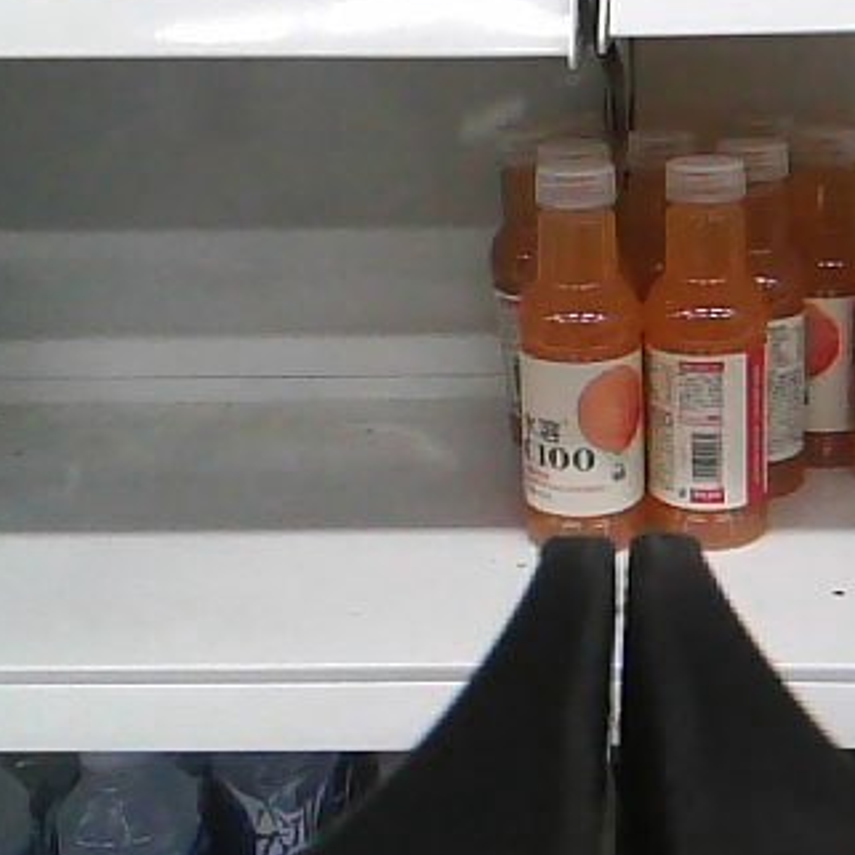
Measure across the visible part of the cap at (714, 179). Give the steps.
Physical size ≈ 3.8 cm
Edges: (667, 179), (744, 179)
Size in pixels = 744 − 667 = 77 px
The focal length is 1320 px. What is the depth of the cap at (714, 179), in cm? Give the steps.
Depth = focal length × physical size ÷ size in pixels = 1320 × 3.8 ÷ 77 = 65.1 cm
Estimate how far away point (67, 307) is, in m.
0.891
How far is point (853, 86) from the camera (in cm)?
83.7
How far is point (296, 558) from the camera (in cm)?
67.7
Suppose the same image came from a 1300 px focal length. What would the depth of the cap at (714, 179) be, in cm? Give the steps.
Depth = focal length × physical size ÷ size in pixels = 1300 × 3.8 ÷ 77 = 64.2 cm
